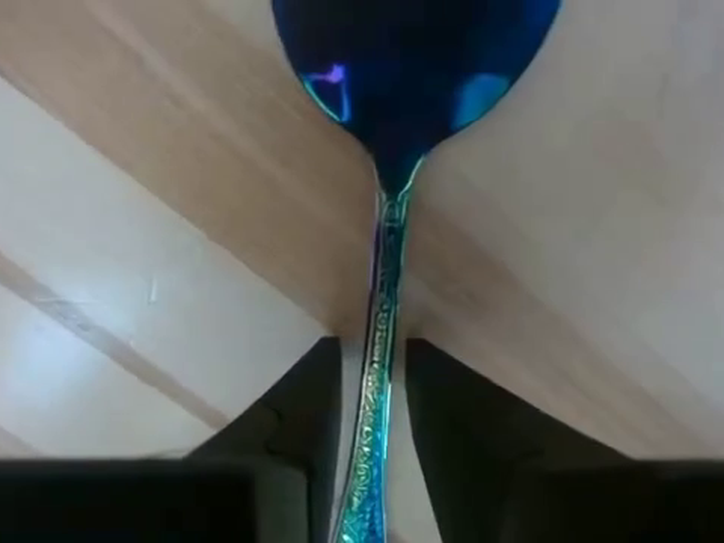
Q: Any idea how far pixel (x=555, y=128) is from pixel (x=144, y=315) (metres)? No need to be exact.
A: 0.09
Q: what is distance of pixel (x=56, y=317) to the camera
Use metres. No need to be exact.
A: 0.11
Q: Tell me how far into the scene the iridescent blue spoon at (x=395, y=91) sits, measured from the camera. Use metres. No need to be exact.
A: 0.08
